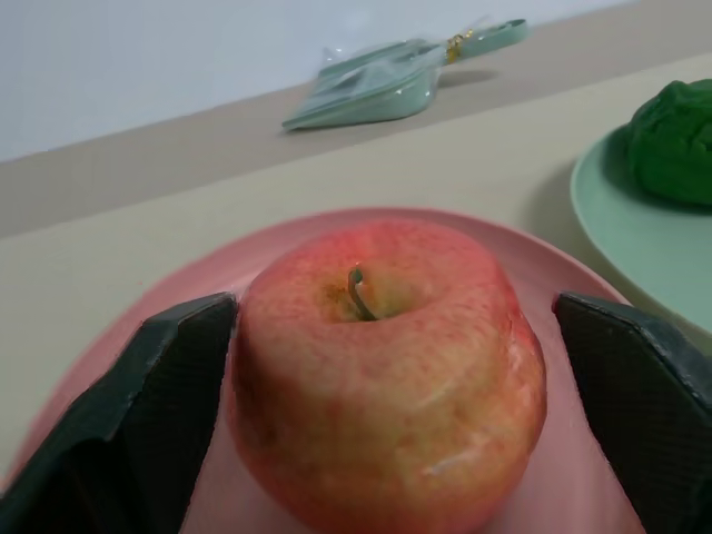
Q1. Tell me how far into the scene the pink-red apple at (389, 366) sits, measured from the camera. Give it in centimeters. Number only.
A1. 7.3

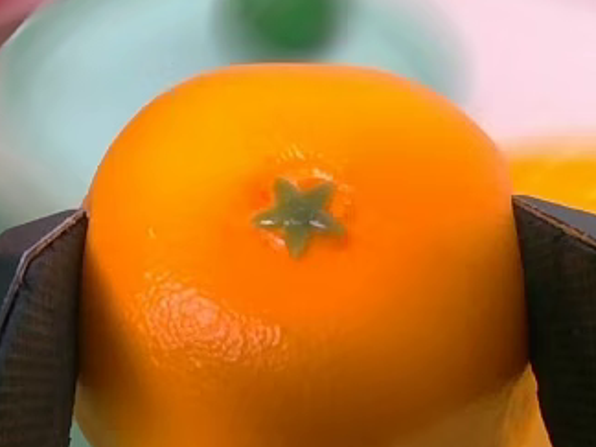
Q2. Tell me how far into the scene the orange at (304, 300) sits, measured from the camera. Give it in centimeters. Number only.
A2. 8.4

